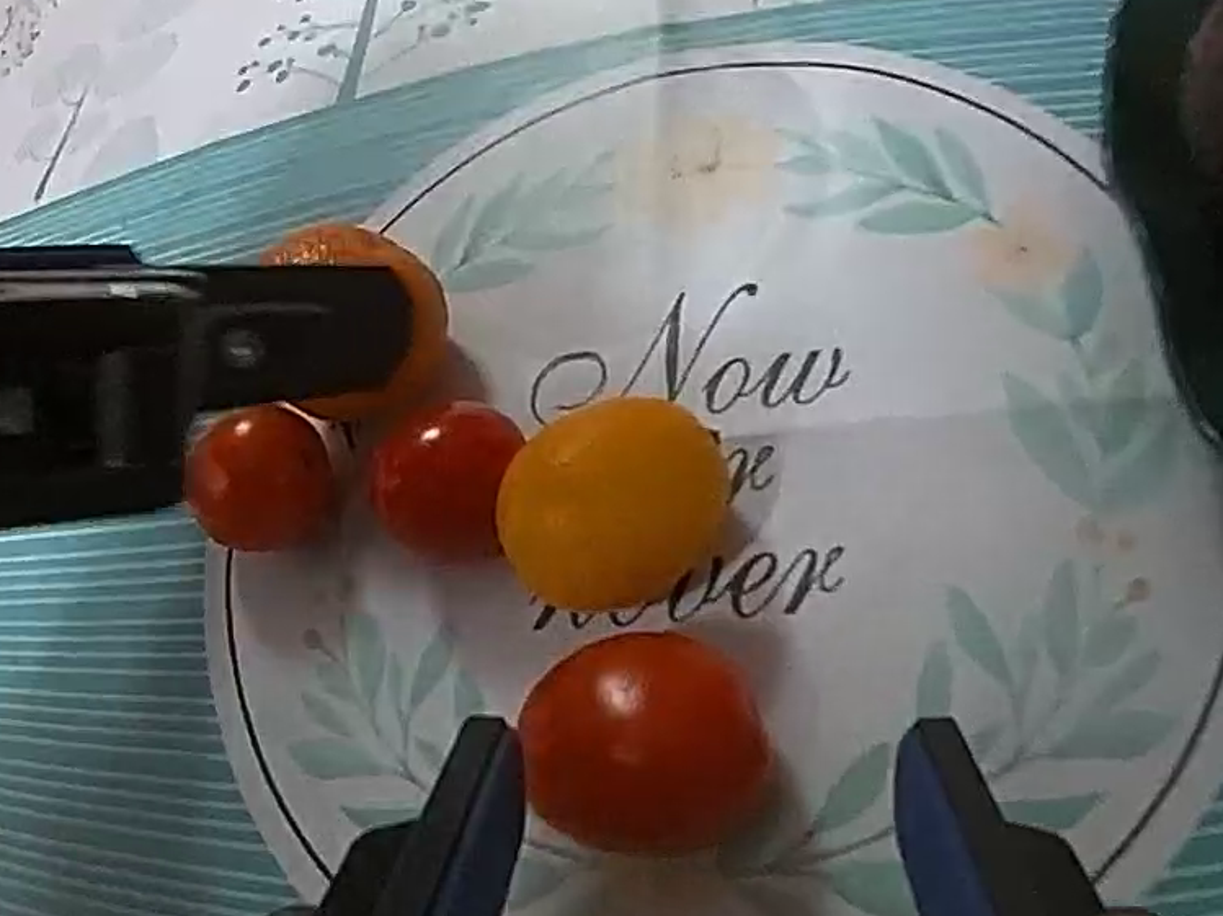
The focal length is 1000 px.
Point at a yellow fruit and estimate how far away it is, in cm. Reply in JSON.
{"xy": [608, 503], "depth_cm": 14.4}
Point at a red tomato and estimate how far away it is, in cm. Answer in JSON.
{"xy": [644, 740], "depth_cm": 13.1}
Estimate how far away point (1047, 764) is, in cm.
14.0
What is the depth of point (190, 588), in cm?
18.8
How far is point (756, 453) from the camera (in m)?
0.170
